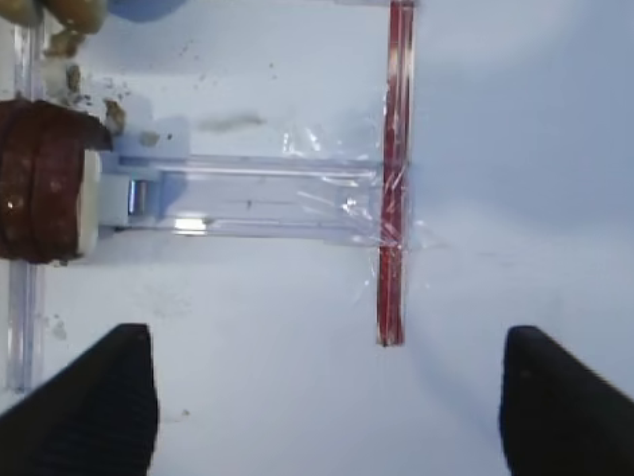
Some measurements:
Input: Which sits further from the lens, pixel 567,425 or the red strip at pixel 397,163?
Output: red strip at pixel 397,163
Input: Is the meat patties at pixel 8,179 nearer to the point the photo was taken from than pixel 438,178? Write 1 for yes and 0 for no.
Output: 1
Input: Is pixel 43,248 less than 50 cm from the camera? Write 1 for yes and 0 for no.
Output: 1
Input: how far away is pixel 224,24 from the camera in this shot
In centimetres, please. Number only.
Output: 28.9
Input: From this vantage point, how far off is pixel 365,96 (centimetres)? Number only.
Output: 28.9
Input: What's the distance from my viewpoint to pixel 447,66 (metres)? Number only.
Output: 0.285
